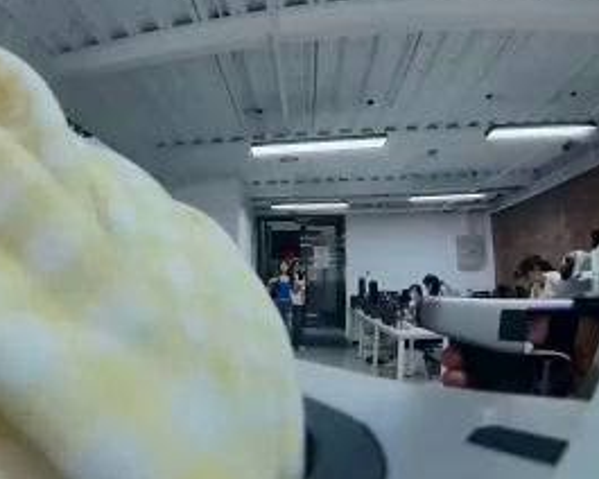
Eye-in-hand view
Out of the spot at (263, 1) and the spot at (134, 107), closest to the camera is the spot at (263, 1).
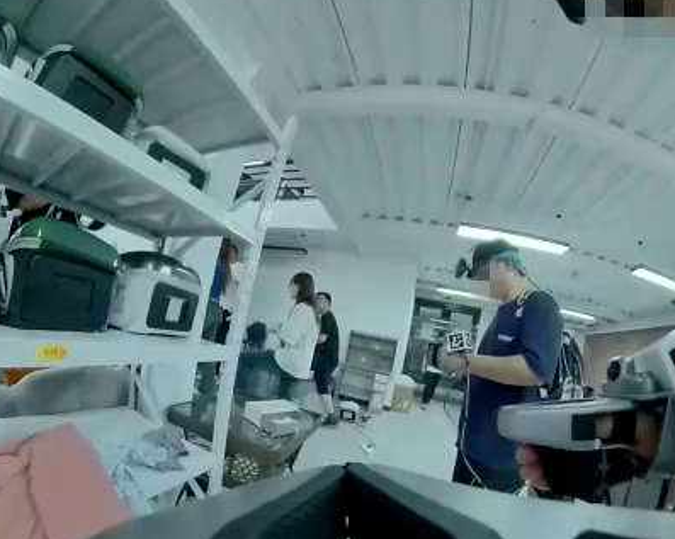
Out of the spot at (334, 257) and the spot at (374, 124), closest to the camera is the spot at (374, 124).
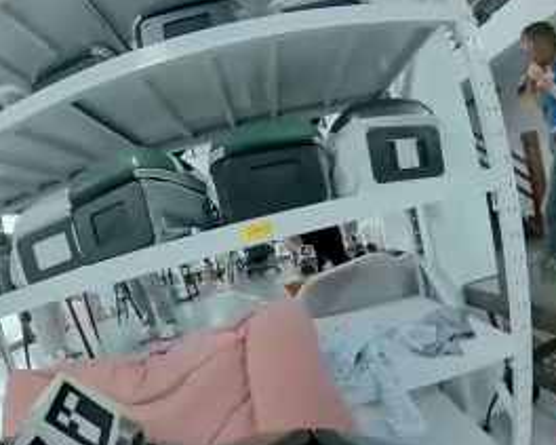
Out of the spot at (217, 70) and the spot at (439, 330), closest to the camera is the spot at (439, 330).
